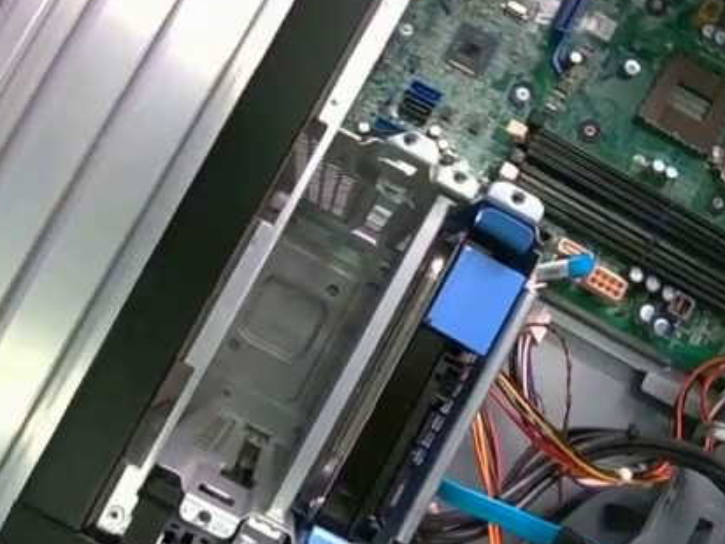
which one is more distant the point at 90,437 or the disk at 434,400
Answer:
Of the point at 90,437 and the disk at 434,400, the one farther from the camera is the disk at 434,400.
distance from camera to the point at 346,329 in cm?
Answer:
The depth of the point at 346,329 is 35.3 cm.
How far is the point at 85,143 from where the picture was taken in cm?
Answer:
The distance from the camera to the point at 85,143 is 35.5 cm.
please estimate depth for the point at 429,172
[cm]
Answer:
The depth of the point at 429,172 is 20.8 cm.
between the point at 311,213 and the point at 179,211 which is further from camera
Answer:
As for the point at 311,213 and the point at 179,211, the farther away is the point at 311,213.
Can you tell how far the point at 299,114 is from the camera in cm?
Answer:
The depth of the point at 299,114 is 18.9 cm.
